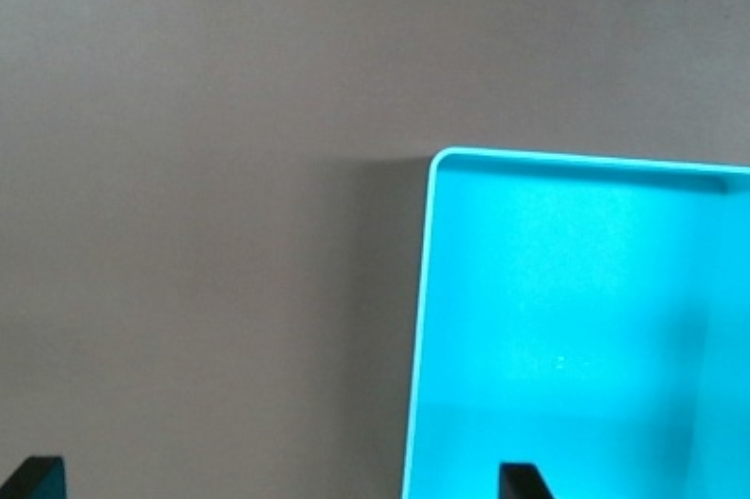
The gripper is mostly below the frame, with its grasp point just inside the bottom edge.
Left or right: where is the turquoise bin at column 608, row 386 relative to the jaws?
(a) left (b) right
(b) right

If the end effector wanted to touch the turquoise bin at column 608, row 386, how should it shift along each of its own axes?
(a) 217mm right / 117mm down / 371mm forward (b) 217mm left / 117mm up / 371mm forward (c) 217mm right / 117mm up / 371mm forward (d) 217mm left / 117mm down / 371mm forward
(a) 217mm right / 117mm down / 371mm forward

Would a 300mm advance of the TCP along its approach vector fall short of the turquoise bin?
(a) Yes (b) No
(a) Yes

